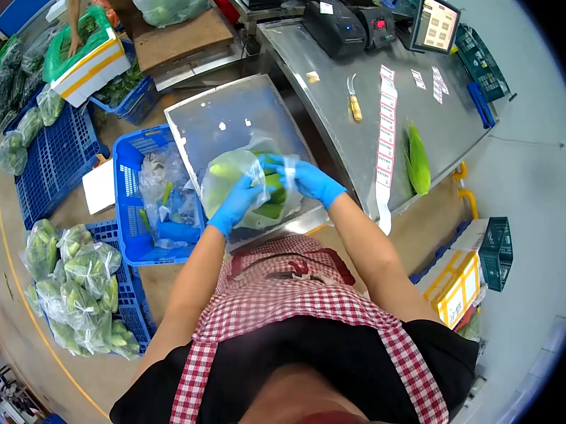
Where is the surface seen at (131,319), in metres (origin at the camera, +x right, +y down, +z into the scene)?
(-0.970, 0.726, 1.042)

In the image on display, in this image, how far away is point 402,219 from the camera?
152.1 cm

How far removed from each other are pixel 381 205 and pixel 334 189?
27.5cm

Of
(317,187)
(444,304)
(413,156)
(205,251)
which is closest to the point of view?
(205,251)

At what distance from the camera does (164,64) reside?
0.73 m

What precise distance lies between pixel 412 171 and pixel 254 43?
852 millimetres

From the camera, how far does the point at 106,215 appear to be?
3.720 feet

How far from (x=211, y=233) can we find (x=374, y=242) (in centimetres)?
30.6

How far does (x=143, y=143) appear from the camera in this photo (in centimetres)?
106.1

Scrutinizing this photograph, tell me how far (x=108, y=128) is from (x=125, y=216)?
83.7cm

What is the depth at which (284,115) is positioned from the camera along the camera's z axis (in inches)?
31.63

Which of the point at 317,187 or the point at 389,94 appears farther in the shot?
the point at 389,94

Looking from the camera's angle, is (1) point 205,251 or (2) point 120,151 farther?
(2) point 120,151

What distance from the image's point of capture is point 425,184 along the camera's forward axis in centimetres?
62.7

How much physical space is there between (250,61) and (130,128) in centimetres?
108.5

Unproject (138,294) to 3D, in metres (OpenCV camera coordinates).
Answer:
(-0.938, 0.559, 1.134)

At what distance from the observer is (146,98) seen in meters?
1.05

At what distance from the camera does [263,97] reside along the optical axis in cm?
78.3

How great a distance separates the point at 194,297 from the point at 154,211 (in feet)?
3.35

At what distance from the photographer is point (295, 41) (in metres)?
0.60

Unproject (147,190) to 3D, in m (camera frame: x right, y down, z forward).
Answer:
(-0.805, -0.131, 1.114)

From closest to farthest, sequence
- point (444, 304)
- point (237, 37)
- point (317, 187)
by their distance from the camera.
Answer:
1. point (317, 187)
2. point (237, 37)
3. point (444, 304)
